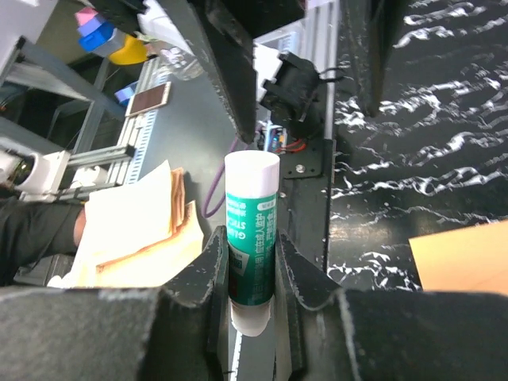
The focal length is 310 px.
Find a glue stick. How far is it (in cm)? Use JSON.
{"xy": [251, 170], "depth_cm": 10.2}
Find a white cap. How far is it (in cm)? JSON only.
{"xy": [249, 319], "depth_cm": 12.5}
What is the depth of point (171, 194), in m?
0.601
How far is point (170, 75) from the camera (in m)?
0.843
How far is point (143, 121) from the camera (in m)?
0.822
